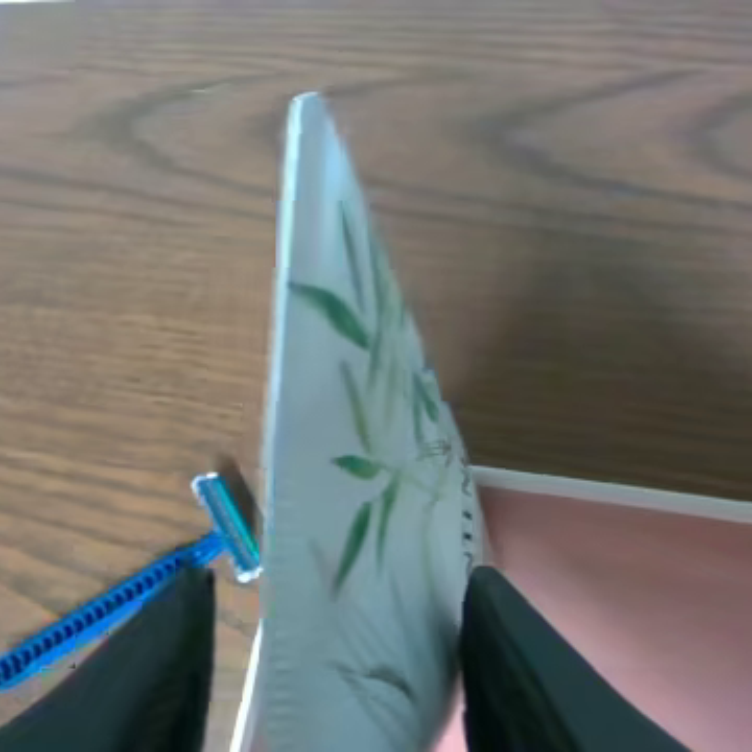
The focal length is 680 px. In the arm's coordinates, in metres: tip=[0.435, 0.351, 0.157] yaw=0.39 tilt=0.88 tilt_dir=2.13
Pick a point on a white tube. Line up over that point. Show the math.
White tube: pixel (343, 377)
Spot straight below the gripper: (334, 621)
Error right in the image ≈ 0.007 m
Error up in the image ≈ 0.024 m
Image right, in the arm's axes = (cos(yaw), sin(yaw)) = (cos(0.39), sin(0.39)) = (0.925, 0.380)
Image up, in the arm's axes = (-sin(yaw), cos(yaw)) = (-0.380, 0.925)
Move = error right · image right + error up · image up = 0.007 · (0.925, 0.380) + 0.024 · (-0.380, 0.925) = (-0.003, 0.025) m
Target = tip + move = (0.435, 0.351) + (-0.003, 0.025) = (0.432, 0.376) m
Length of the move = √((-0.003)² + 0.025²) = 0.025 m
Lined up before the move (within 0.02 m)? 0.025 ≥ 0.02, so no
